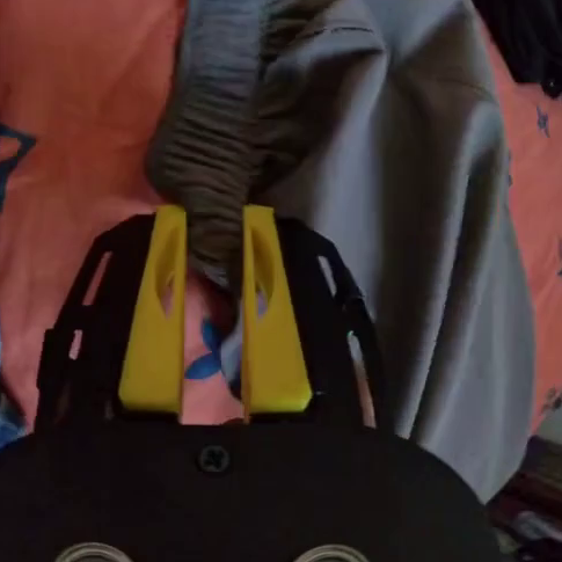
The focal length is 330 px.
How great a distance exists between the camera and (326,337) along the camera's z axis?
8.0 centimetres

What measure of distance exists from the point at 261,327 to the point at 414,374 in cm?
15.1

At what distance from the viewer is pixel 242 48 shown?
0.188 meters

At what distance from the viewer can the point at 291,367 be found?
0.239ft

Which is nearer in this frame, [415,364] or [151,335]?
[151,335]

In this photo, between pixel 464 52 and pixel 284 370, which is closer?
pixel 284 370

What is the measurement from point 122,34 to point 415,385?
305 mm

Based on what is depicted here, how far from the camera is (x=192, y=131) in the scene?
183 mm

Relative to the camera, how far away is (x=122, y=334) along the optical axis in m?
0.069

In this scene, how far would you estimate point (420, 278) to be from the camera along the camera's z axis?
0.620 ft

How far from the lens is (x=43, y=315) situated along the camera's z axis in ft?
0.576

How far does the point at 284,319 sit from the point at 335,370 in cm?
1.7

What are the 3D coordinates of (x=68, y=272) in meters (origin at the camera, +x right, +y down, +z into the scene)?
(-0.131, 0.000, 0.178)

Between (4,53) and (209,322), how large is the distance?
0.804 ft

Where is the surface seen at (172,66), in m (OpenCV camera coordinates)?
(-0.071, -0.147, 0.185)

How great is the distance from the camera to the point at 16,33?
136 mm

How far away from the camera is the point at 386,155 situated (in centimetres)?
19.6

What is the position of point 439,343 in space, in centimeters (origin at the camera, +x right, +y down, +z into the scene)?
(10.0, 4.2, 19.9)

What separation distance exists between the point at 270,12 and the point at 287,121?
0.304 feet

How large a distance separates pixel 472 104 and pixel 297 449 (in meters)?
0.212
